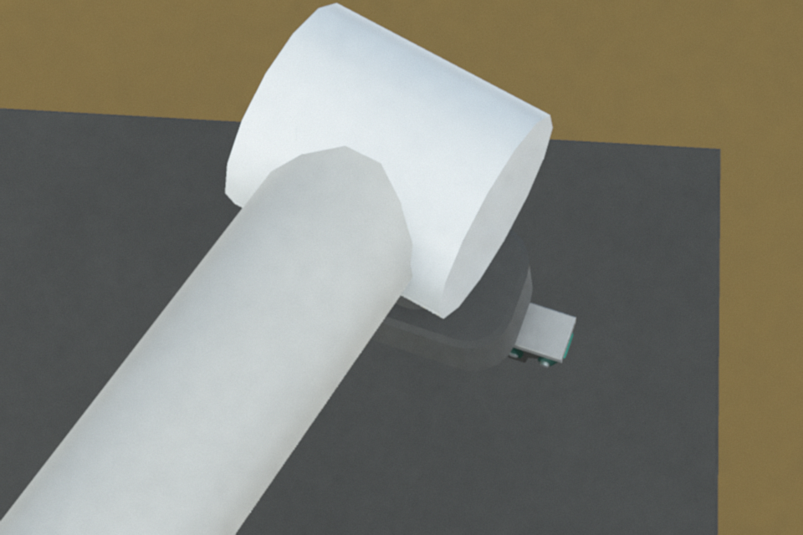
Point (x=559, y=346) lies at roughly 98.3 cm from the camera.
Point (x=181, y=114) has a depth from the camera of 199.0 cm.
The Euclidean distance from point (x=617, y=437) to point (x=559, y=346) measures 14.5 cm.
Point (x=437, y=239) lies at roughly 77.6 cm from the camera.
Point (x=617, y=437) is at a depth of 111.3 cm.
